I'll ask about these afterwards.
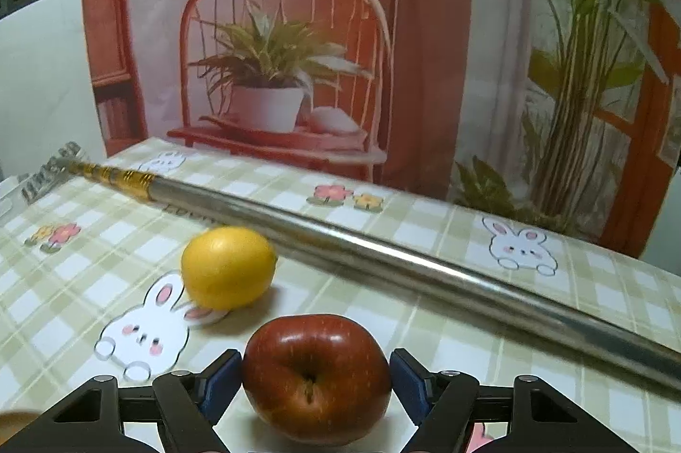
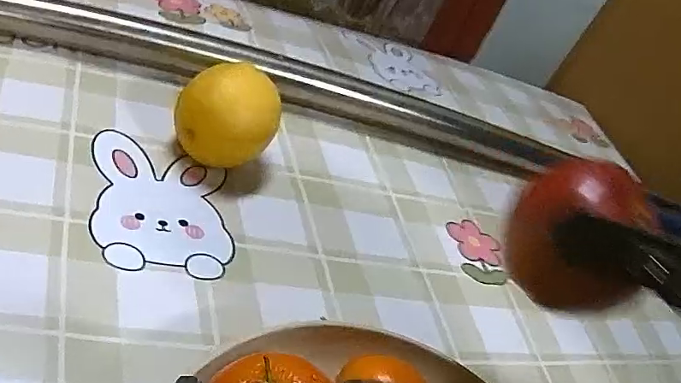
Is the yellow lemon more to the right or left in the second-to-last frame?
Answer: Left.
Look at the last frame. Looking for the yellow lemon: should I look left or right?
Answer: Left.
